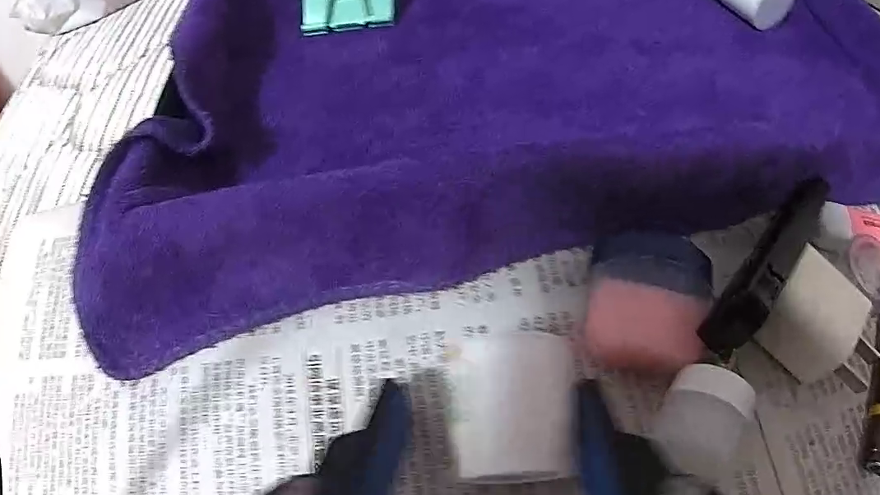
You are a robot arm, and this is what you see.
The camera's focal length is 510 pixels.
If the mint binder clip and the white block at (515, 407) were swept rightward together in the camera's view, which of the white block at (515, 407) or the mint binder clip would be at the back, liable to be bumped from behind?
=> the mint binder clip
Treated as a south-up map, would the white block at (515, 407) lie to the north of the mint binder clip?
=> yes
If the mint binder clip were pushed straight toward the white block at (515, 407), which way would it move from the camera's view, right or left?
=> right
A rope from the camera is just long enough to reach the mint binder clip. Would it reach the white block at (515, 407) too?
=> yes
